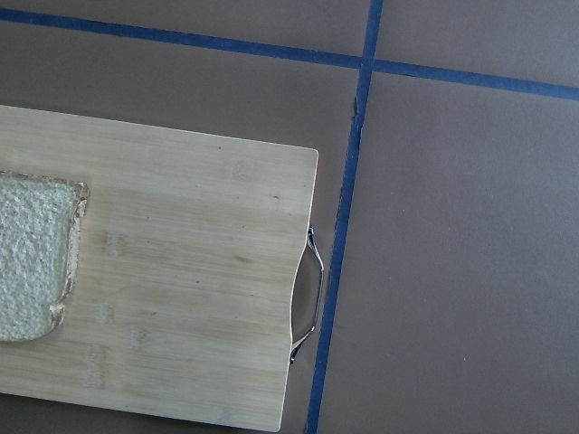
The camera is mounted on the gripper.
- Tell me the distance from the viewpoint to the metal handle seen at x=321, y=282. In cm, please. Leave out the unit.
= 36.4
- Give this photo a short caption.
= Bread slice on a wooden board
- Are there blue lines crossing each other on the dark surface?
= Yes, two blue lines cross near the top of the view.
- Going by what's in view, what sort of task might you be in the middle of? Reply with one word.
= Cooking
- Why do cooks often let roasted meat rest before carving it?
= Resting helps the meat hold on to its juices when it is cut.
